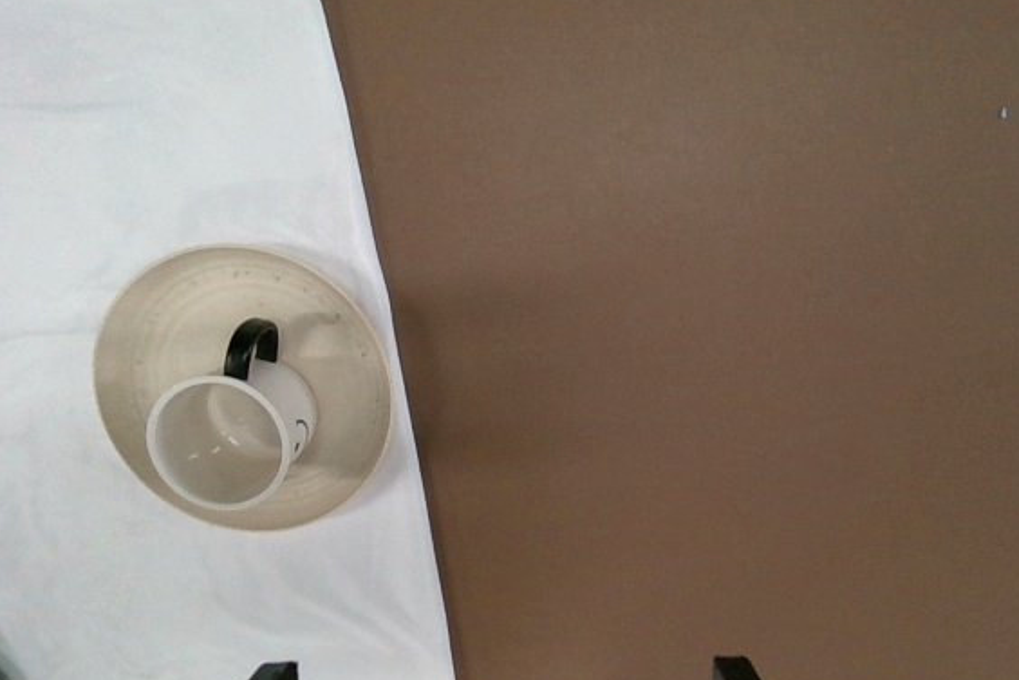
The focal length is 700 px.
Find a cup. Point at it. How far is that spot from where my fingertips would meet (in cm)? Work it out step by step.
Where the fingertips would meet: pixel (507, 671), depth ≈ 16.4 cm
Cup: pixel (226, 433), depth ≈ 55.9 cm
Forward = object depth − fingertip depth = 55.9 − 16.4 = 39.5 cm
Right of the fingertips ≈ -25.2 cm
Down from the fingertips ≈ -4.7 cm
Total distance = √(forward² + right² + down²) = √(39.5² + (-25.2)² + (-4.7)²) = 47.1 cm
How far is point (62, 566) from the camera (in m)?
0.595
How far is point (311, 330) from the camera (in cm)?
54.0
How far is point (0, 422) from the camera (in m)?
0.558
